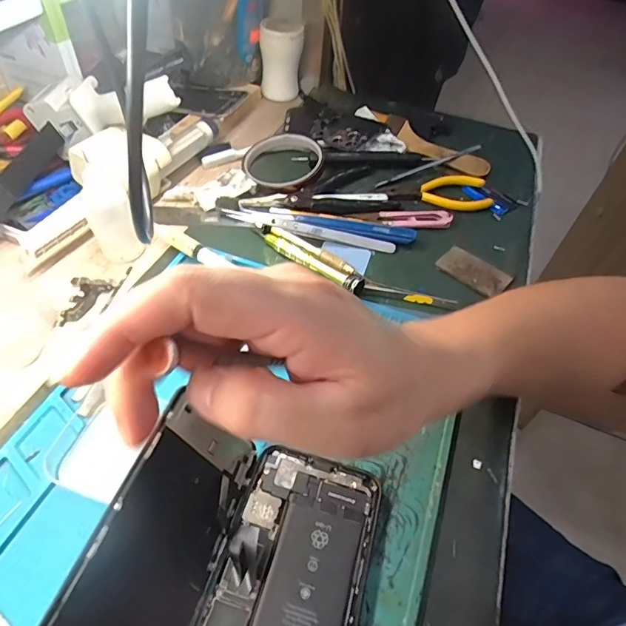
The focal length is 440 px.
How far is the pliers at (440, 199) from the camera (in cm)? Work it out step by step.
Edges: (389, 197), (491, 197)
True size parallel to the image plane: about 10.5 cm
Size in pixels = 491 - 389 = 102 px
Distance from the camera = focal length * true size / size in pixels = 440 * 10.5 / 102 = 45.3 cm
